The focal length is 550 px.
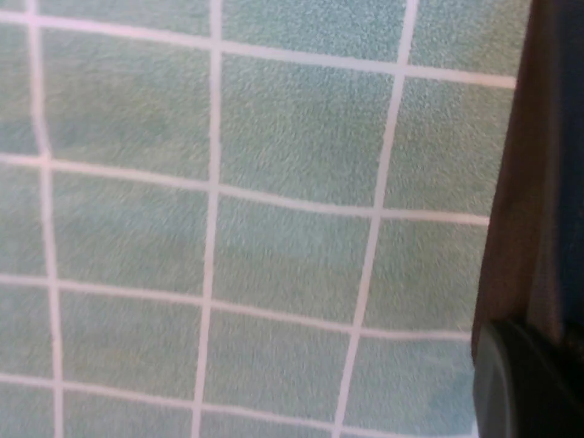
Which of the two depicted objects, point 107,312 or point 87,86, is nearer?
point 87,86

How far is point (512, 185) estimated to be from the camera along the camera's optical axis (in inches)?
5.81

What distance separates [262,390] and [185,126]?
92mm

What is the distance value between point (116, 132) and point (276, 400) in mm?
101

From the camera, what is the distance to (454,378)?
179 millimetres

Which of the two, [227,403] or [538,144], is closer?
[538,144]

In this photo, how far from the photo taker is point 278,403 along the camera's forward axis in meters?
0.187

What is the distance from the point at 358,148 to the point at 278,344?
70 mm

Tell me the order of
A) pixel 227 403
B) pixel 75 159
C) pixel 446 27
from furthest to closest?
pixel 227 403 > pixel 75 159 > pixel 446 27

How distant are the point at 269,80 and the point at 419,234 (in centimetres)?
6.2

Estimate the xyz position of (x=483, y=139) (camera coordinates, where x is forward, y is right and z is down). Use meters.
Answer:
(0.149, 0.053, -0.022)

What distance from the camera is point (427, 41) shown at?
140 mm

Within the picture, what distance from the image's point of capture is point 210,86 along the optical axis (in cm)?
14.8

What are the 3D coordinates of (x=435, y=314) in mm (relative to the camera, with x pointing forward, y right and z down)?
(171, 45, 30)

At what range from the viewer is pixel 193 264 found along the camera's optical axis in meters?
0.170

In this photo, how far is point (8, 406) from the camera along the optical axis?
0.197 metres

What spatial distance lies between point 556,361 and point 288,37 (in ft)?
0.320

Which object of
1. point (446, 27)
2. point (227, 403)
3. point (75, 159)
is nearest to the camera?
point (446, 27)

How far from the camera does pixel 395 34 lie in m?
0.140

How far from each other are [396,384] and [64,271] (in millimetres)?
112

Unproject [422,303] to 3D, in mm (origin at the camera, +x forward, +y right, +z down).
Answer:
(170, 41, 27)

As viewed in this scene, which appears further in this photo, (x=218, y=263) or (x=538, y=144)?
(x=218, y=263)

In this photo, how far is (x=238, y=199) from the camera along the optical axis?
0.526 feet
